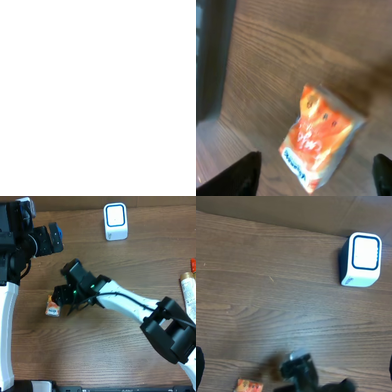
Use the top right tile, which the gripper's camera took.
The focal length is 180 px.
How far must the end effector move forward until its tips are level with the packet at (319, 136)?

~1.4 in.

